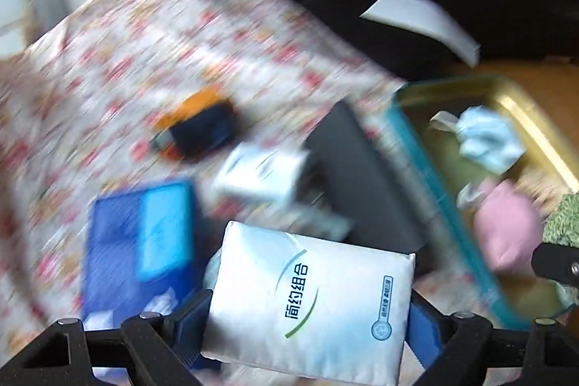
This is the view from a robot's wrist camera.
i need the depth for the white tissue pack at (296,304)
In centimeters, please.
11.2 cm.
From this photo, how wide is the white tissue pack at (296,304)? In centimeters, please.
4.3 cm.
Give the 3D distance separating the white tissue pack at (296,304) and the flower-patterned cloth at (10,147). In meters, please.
0.422 m.
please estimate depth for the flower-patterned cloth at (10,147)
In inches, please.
13.2 in.
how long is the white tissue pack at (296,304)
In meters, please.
0.061 m.
